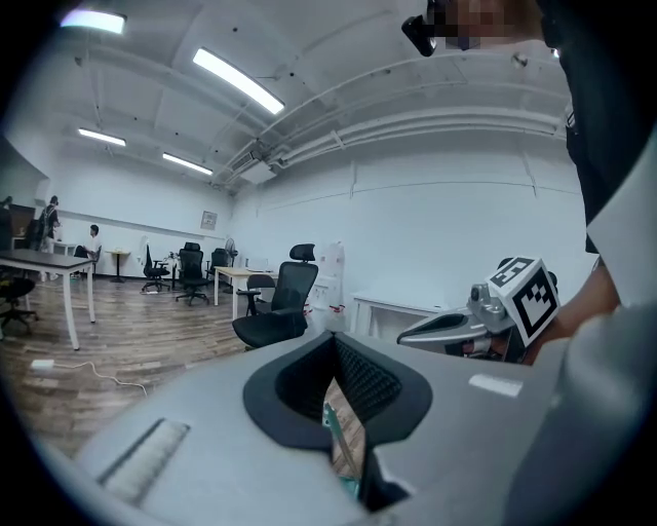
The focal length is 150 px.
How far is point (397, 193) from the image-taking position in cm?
182.2

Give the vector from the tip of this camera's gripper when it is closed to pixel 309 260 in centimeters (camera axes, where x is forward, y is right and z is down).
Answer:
(141.8, -20.0, -5.5)

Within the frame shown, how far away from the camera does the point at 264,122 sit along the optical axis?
2.043m

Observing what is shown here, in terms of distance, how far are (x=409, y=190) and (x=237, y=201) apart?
4705mm

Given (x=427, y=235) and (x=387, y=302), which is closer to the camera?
(x=387, y=302)

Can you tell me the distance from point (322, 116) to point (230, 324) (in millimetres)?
3354

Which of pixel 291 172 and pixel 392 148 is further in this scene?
pixel 291 172

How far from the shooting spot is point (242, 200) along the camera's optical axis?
4058 millimetres

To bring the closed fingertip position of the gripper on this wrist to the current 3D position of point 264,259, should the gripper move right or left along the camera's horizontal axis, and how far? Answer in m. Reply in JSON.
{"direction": "left", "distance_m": 1.185}

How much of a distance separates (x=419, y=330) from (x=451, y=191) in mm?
2056

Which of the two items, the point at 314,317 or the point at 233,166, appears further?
the point at 233,166

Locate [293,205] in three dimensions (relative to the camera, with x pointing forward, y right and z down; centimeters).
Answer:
(282.2, -68.2, -104.4)

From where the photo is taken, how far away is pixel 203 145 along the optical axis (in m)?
2.410

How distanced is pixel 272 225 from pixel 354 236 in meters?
1.882

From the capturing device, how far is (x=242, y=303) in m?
2.874

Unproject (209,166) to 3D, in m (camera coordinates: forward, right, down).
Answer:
(3.039, -3.061, -2.416)

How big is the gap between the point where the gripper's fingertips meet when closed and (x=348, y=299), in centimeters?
204.6

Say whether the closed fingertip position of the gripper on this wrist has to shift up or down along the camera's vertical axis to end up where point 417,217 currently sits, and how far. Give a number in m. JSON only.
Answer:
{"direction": "up", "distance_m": 0.575}

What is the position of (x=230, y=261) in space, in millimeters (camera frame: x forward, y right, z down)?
(3750, -2640, 25)

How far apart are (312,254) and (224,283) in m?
4.005

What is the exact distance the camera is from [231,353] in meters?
1.284

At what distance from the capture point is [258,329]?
3.611 feet

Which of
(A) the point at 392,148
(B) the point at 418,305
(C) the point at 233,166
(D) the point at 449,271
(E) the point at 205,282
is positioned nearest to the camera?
(B) the point at 418,305

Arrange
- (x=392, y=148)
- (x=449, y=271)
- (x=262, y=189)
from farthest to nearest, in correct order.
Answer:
(x=262, y=189)
(x=392, y=148)
(x=449, y=271)

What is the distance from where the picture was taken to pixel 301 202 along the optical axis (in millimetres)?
2714

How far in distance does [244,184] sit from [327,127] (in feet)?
9.779

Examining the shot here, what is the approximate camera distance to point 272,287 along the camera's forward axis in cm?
208.6
